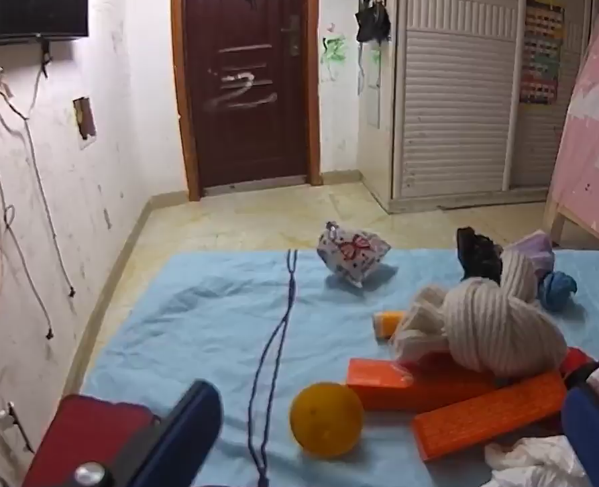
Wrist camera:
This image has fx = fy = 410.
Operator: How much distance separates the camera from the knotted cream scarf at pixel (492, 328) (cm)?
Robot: 20 centimetres
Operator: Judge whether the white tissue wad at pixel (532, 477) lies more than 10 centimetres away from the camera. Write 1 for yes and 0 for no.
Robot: 1
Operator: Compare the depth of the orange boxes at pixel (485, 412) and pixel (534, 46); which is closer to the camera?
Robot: the orange boxes at pixel (485, 412)
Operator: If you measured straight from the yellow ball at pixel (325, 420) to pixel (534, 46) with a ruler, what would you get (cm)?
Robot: 254 centimetres
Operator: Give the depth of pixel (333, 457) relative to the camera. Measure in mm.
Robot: 208 millimetres
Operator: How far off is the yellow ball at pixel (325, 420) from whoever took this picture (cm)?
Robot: 20 centimetres
